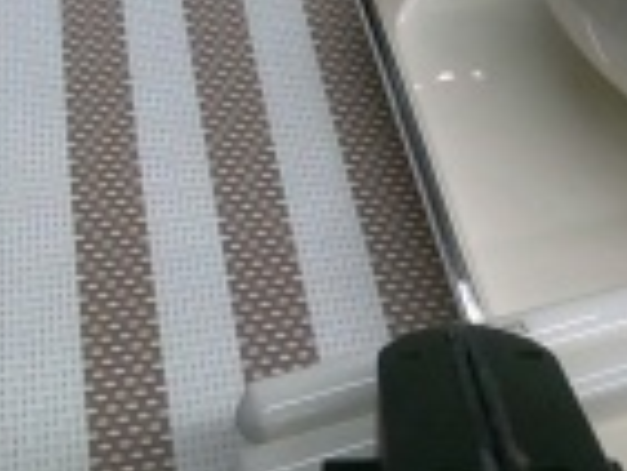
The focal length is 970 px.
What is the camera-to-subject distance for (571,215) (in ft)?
0.523

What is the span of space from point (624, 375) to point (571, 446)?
0.058 m

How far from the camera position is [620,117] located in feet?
0.568

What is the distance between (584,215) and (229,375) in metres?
0.065

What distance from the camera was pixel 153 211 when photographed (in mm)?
162

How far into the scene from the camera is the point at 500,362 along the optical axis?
0.094 meters

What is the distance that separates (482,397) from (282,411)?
2.6 centimetres

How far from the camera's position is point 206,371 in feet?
0.470

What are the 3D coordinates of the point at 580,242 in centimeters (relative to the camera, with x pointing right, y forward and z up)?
(4.4, 15.6, -0.1)

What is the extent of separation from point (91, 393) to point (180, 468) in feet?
0.060

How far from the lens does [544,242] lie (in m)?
0.156

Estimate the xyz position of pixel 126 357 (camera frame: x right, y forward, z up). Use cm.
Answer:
(-2.8, 14.5, -1.9)

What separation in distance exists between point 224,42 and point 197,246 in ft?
0.159

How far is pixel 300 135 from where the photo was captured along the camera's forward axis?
0.173 m

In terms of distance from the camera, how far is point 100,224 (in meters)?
0.160

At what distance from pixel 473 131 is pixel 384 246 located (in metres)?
0.029

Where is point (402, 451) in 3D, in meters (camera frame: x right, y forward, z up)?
(0.007, 0.079, -0.018)

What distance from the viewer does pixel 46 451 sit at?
135 mm
